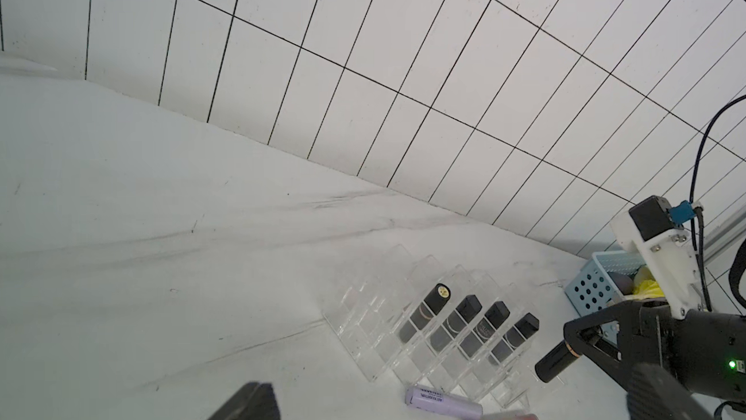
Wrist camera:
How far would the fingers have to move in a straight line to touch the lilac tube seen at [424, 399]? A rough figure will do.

0.32 metres

